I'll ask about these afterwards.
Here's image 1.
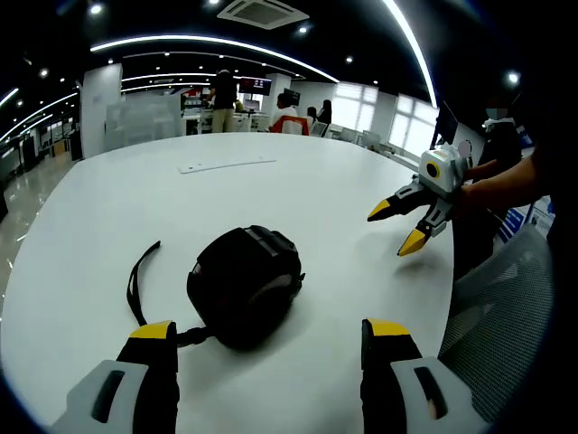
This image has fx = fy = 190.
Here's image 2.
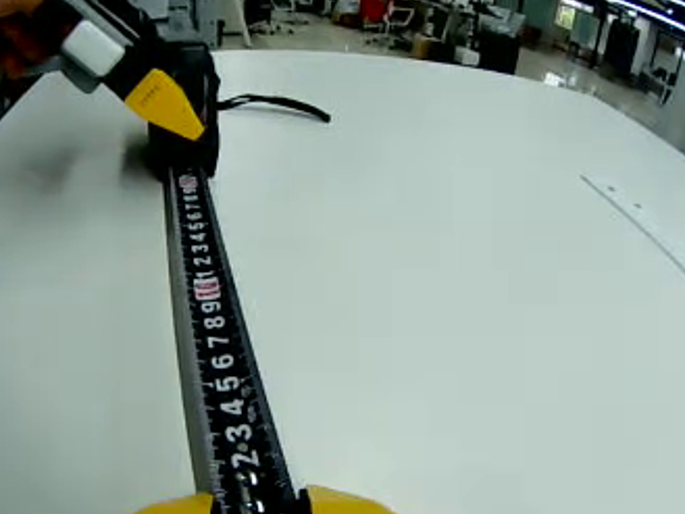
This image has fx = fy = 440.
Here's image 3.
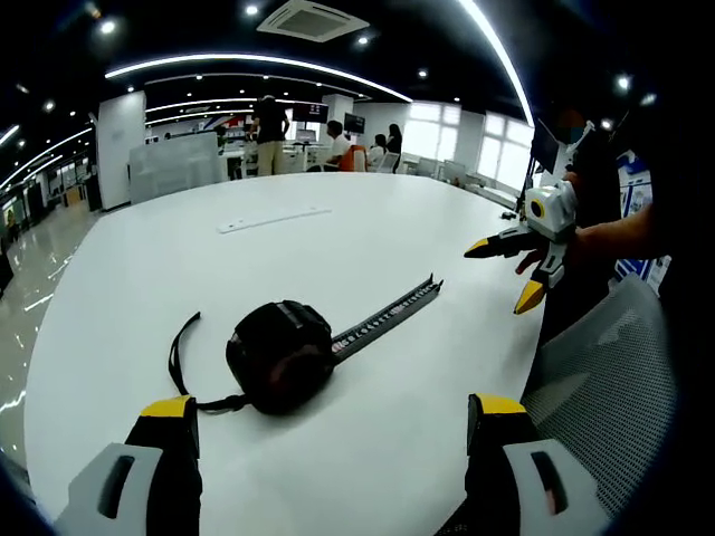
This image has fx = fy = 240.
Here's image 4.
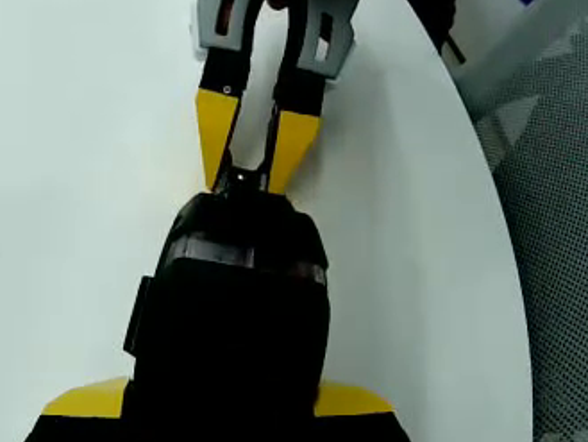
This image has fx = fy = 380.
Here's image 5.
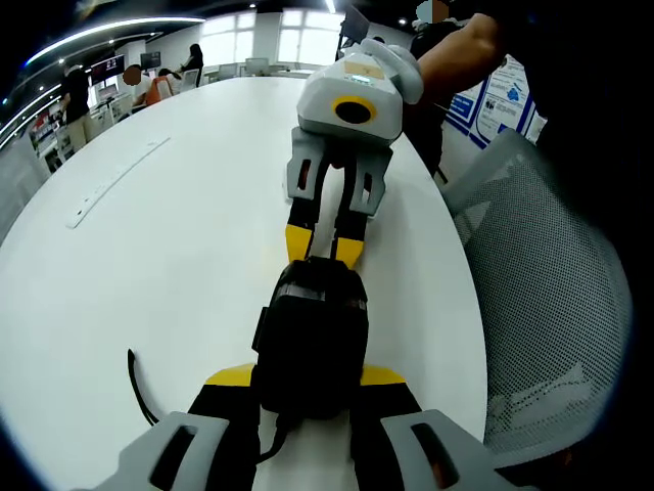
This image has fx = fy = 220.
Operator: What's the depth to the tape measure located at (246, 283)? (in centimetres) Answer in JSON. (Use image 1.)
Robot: {"value_cm": 11}
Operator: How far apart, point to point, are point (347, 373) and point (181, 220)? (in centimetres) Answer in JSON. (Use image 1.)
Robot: {"value_cm": 28}
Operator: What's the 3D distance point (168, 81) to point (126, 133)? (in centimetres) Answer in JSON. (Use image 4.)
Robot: {"value_cm": 6}
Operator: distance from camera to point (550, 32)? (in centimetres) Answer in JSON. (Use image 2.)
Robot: {"value_cm": 541}
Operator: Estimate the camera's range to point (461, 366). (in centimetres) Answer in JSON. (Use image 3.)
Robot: {"value_cm": 23}
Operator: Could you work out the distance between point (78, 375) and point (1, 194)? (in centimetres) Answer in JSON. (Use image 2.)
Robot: {"value_cm": 19}
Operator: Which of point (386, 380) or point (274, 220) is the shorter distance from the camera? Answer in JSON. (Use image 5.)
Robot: {"value": "point (386, 380)"}
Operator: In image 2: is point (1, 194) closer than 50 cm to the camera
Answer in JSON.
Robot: {"value": true}
